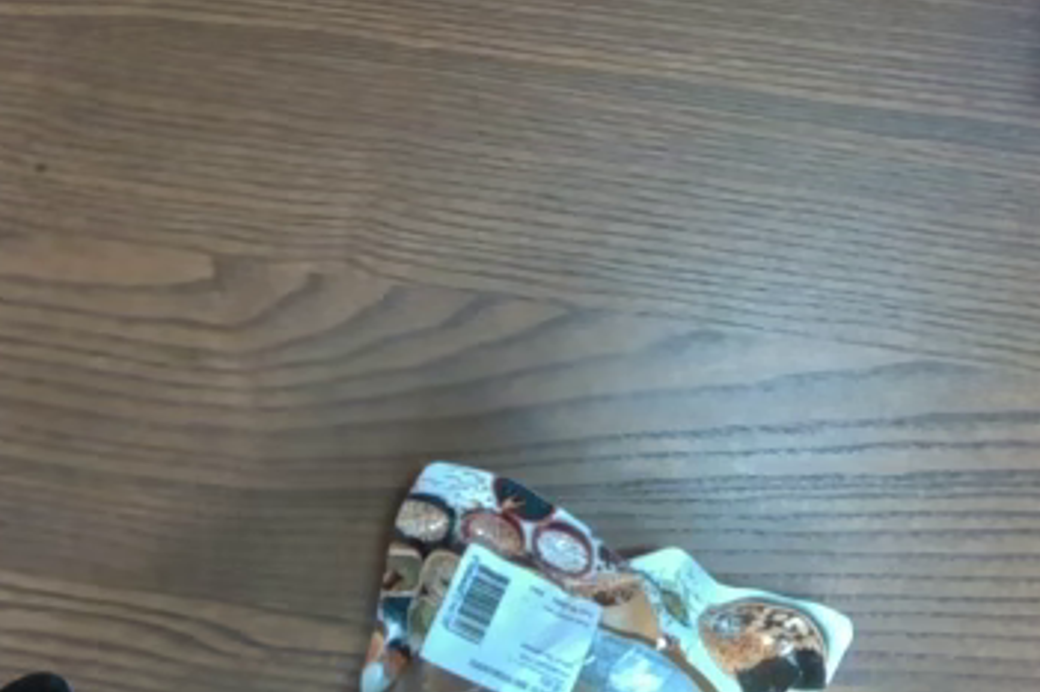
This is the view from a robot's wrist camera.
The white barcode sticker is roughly 4.7 centimeters across.
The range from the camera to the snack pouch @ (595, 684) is 30.3 centimeters.
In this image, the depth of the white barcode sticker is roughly 30.5 centimeters.
